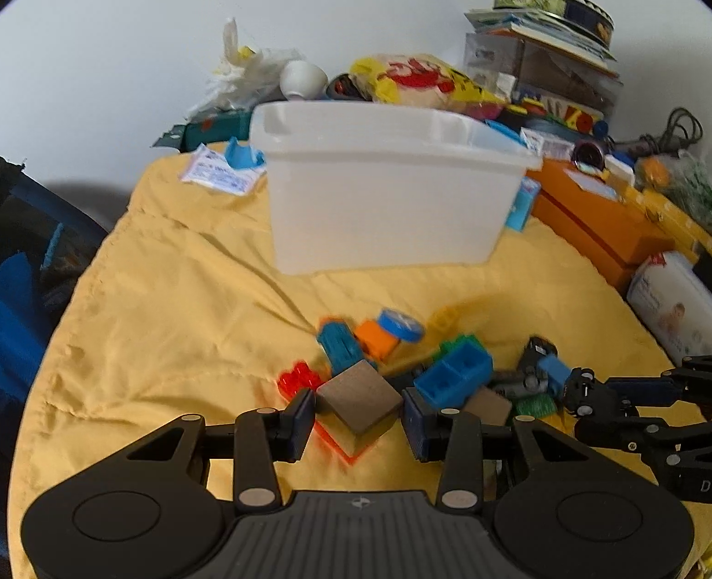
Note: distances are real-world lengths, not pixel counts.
From the spot at column 376, row 477 to the spot at column 221, row 215 it is 0.34 m.
The distance from the spot at column 314, row 358 to the spot at column 406, row 257 is 0.15 m.
distance from the spot at column 227, row 97 to the spot at column 474, row 212 is roughly 0.52 m
